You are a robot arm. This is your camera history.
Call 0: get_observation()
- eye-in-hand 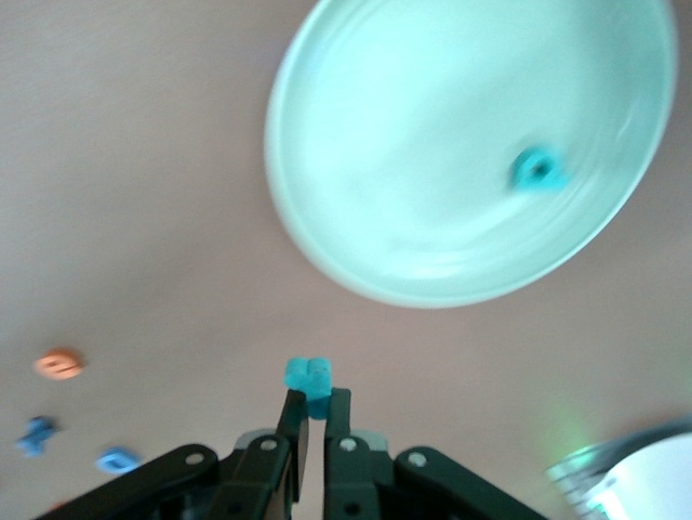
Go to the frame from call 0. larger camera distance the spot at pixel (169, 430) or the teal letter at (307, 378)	The spot at pixel (169, 430)
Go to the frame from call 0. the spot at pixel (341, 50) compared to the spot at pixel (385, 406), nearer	The spot at pixel (341, 50)
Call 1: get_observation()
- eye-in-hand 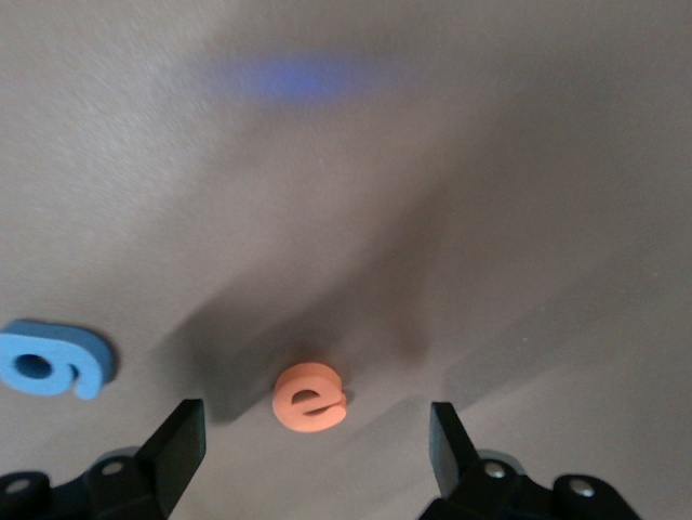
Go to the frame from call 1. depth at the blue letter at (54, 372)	13.7 cm
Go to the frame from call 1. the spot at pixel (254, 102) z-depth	11.7 cm
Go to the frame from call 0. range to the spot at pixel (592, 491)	47.3 cm
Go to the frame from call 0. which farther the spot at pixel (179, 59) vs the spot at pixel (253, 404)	The spot at pixel (253, 404)
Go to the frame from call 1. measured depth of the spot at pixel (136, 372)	14.9 cm
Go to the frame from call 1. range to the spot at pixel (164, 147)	12.0 cm
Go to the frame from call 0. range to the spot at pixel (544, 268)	25.1 cm
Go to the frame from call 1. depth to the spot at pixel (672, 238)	14.1 cm
